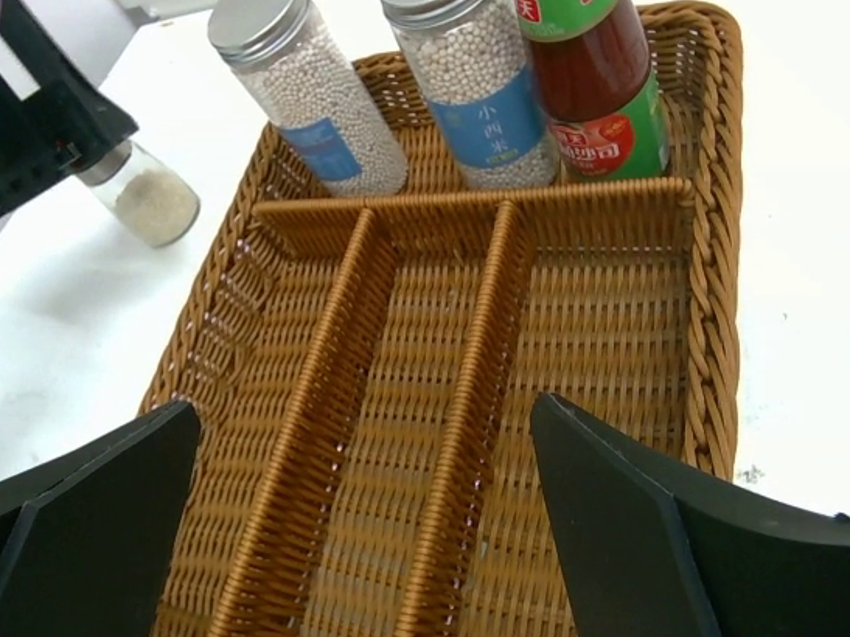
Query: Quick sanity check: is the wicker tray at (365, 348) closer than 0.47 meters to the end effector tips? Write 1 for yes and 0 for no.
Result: 1
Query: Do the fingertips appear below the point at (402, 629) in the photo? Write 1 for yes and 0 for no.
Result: 0
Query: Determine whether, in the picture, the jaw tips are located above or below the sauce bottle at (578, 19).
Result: Below
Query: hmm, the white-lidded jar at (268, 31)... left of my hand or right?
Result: Left
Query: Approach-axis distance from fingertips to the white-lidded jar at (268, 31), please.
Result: 0.229 meters
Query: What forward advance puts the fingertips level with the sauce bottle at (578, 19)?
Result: 0.163 meters
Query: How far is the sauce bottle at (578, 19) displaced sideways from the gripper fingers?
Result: Right by 0.082 meters
